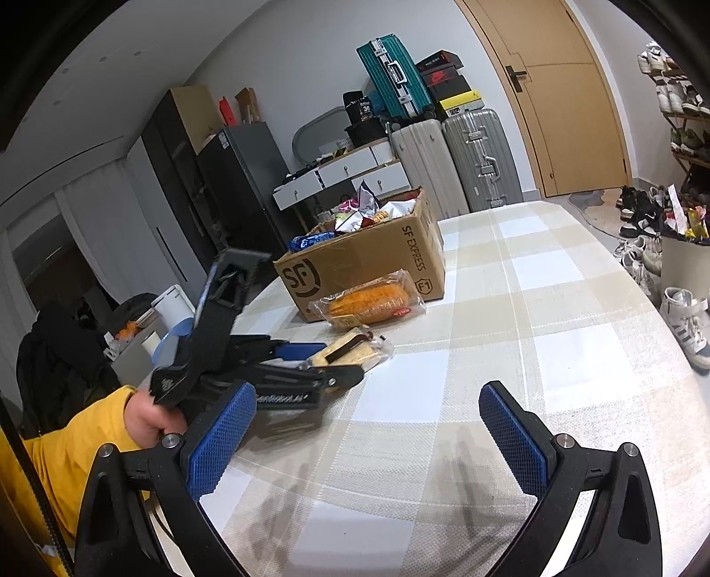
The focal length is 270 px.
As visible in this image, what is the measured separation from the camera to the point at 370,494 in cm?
14.8

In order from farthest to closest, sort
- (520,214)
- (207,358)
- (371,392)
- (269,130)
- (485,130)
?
(269,130)
(485,130)
(520,214)
(371,392)
(207,358)

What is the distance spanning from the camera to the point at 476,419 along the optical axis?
0.538 ft

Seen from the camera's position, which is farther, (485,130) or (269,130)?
(269,130)

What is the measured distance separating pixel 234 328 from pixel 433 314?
438mm

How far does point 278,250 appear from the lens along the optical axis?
89.62 inches

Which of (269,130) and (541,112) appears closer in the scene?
(541,112)

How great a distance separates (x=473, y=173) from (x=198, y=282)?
10.650ft

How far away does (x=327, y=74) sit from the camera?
1.655 m

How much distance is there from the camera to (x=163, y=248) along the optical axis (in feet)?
9.338

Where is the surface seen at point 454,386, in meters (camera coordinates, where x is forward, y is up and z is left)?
(0.198, -0.061, -0.067)

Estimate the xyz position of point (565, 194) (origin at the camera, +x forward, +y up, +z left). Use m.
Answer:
(1.645, 0.924, -1.604)

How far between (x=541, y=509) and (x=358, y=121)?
78.27 inches

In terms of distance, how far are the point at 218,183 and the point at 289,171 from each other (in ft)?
2.257

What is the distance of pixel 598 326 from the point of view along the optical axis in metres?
0.166

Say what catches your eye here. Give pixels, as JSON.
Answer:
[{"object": "yellow sleeve", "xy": [89, 448]}]

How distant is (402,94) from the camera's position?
129.2 cm

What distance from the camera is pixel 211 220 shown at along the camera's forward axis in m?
2.408
